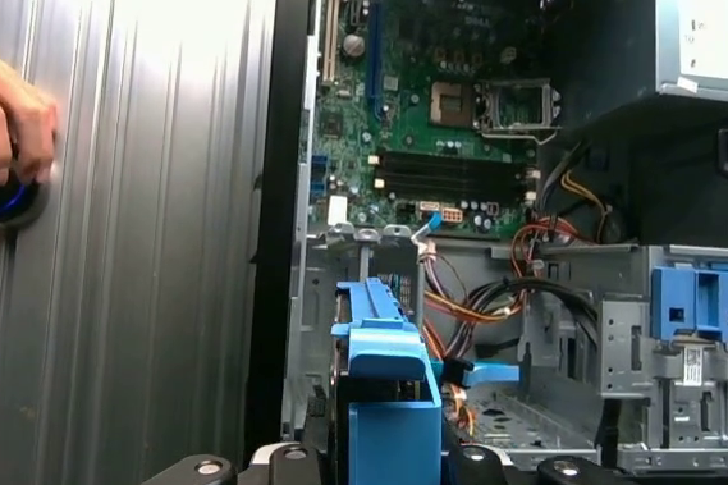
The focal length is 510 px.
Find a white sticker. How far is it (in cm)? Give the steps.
Location: (692, 356)
Endpoints: (692, 347), (692, 385)
Size in pixels = 385 - 347 = 38 px
Physical size ≈ 2.5 cm
Depth = focal length · physical size / size in pixels = 510 · 2.5 / 38 = 33.6 cm
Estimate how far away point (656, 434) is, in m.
0.319
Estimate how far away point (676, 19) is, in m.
0.348
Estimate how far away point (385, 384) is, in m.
0.120
